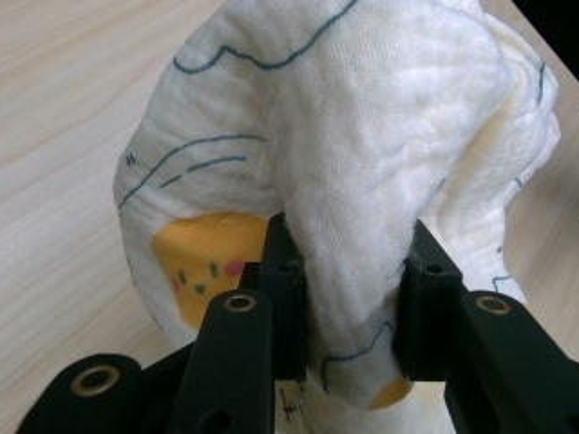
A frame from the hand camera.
**Question:** which is nearer, the spot at (324, 362) or the spot at (28, 272)
**Answer:** the spot at (324, 362)

**Question:** which is nearer, the spot at (169, 170) or the spot at (102, 35)
**Answer:** the spot at (169, 170)

**Question:** What's the depth to the spot at (462, 232)?
**Answer:** around 104mm

**Question:** What depth would a depth sensor at the camera report for the spot at (469, 136)?
**Answer:** around 84mm

**Question:** What depth does the camera see the spot at (223, 176) at?
**Answer:** around 94mm

